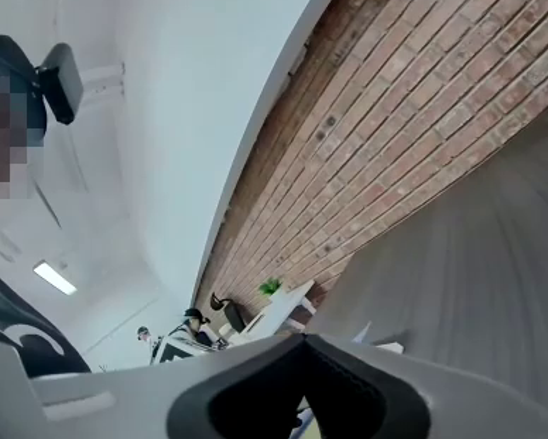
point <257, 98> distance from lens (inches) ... 27.5
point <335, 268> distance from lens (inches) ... 39.1
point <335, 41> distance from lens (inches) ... 21.8
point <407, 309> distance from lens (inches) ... 11.2
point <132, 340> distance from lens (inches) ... 126.1
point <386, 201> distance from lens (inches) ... 26.9
